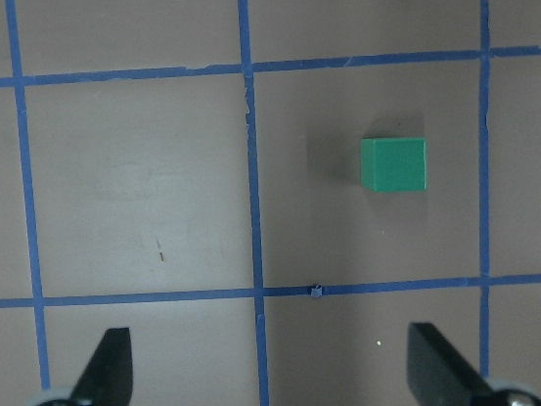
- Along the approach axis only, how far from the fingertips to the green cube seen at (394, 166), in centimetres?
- Ignoring sideways offset, the green cube seen at (394, 166) is ahead of the fingertips along the tool axis by 27 centimetres.
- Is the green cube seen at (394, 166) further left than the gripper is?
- No.
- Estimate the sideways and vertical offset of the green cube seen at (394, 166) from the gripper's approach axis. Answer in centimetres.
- To center the green cube seen at (394, 166) on the tool axis, the gripper moves 14 centimetres to the right and 3 centimetres up.
